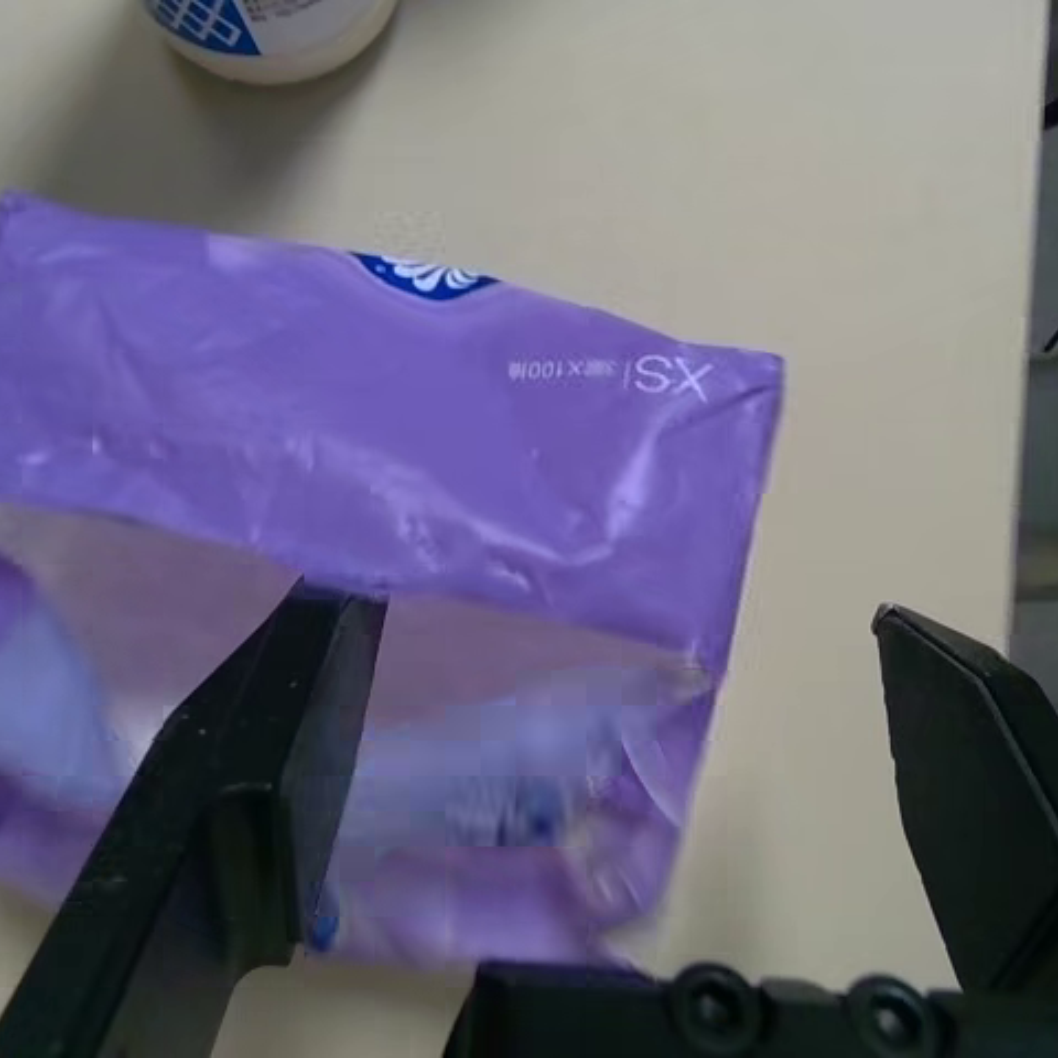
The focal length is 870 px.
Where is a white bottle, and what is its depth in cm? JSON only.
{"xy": [261, 42], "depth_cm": 18.2}
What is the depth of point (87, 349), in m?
0.105
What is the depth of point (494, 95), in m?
0.195
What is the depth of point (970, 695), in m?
0.086
